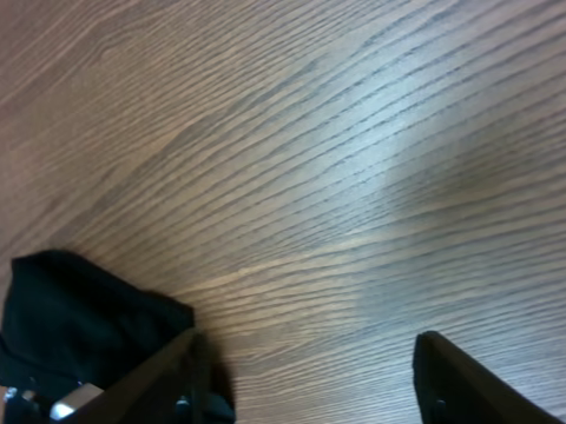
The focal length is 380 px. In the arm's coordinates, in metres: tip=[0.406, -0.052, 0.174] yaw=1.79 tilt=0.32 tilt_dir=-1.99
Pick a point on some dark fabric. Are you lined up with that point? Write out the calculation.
Dark fabric: at (86, 325)
Going straight down, the gripper lands at: (379, 201)
Offset right in the image ≈ -0.241 m
Offset up in the image ≈ -0.120 m
Image right, in the arm's axes = (cos(yaw), sin(yaw)) = (cos(1.79), sin(1.79)) = (-0.217, 0.976)
Image up, in the arm's axes = (-sin(yaw), cos(yaw)) = (-0.976, -0.217)
Move = offset right * image right + offset up * image up = -0.241 * (-0.217, 0.976) + (-0.120) * (-0.976, -0.217) = (0.169, -0.209) m
Goal = tip + move = (0.406, -0.052) + (0.169, -0.209) = (0.575, -0.261) m
Length of the move = sqrt(0.169^2 + (-0.209)^2) = 0.269 m
Lined up (within 0.02 m)? 0.269 >= 0.02, so no
